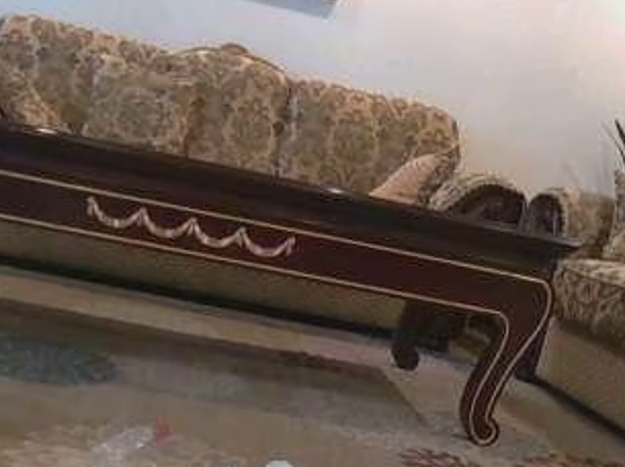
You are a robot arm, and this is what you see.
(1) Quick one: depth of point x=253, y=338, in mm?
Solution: 2555
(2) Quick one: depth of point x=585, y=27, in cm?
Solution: 404.5
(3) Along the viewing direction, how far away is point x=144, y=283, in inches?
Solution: 115.2
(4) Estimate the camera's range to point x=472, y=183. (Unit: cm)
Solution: 306.7
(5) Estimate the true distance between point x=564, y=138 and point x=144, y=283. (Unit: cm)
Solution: 225.6
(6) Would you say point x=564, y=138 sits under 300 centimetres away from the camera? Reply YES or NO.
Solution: NO
